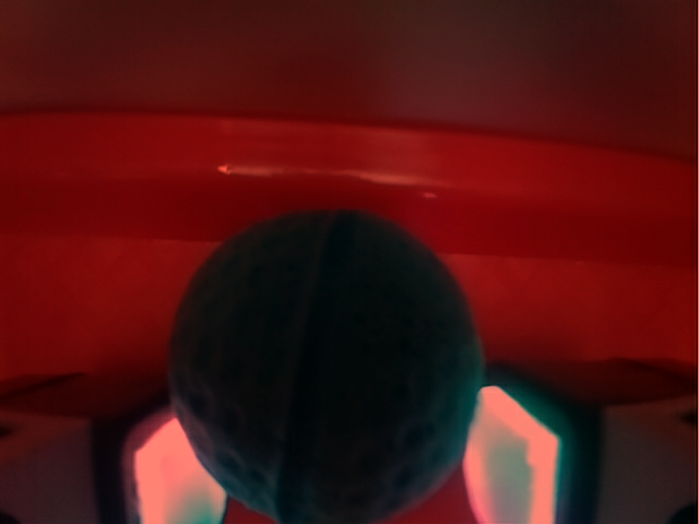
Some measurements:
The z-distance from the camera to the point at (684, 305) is 9 cm.
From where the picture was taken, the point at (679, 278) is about 9 cm away.
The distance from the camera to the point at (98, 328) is 8 cm.
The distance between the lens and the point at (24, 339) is 8 cm.
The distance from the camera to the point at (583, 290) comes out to 8 cm.
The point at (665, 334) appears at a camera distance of 9 cm.
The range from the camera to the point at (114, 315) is 8 cm.
